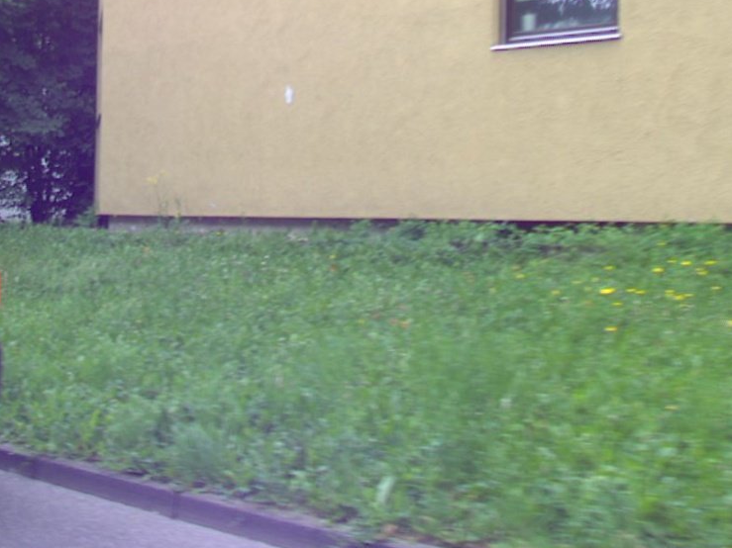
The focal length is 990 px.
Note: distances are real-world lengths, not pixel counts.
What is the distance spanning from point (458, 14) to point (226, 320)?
3888 mm

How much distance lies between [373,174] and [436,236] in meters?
1.14

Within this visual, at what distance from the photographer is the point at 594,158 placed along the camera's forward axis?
28.4 feet

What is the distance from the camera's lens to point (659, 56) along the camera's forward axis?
838 cm

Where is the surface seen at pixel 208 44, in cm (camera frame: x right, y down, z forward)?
(-171, -246, 1064)

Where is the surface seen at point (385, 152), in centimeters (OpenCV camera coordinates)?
(17, -112, 960)

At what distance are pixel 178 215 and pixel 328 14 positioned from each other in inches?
96.9

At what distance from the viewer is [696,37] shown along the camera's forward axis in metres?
8.23

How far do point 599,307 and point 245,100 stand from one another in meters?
5.04

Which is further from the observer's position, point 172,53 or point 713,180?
point 172,53

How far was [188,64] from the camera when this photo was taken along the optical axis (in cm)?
1076

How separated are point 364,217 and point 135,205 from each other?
9.67ft

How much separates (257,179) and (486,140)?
8.25 ft

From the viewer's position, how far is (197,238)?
9.89 m

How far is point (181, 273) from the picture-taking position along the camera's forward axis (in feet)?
25.1

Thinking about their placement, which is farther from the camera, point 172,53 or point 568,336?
point 172,53

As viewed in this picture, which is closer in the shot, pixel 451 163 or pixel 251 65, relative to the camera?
pixel 451 163

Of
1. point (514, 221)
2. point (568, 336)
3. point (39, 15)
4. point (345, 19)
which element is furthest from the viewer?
point (39, 15)

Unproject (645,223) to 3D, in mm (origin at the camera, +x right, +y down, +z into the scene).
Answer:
(2183, -423, 8581)

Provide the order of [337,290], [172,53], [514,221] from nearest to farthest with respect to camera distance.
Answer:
[337,290]
[514,221]
[172,53]

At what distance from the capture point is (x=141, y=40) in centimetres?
1110

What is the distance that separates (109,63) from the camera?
13.6 metres

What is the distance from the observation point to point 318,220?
1014 centimetres
